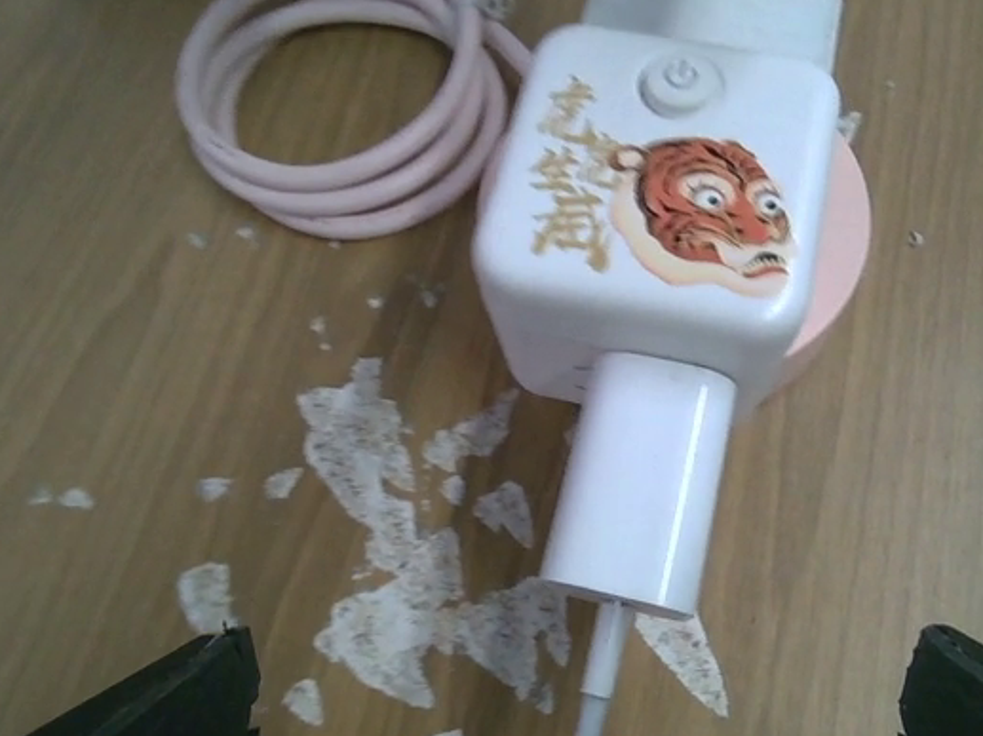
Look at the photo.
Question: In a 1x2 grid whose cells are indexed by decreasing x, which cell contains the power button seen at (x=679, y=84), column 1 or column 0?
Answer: Column 0.

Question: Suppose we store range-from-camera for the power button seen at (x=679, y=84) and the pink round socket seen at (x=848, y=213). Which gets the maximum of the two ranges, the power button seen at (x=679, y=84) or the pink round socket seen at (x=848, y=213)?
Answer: The pink round socket.

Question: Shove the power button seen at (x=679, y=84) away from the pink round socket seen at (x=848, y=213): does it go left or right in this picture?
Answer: Left.

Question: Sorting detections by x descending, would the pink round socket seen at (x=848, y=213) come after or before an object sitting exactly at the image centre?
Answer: Before.

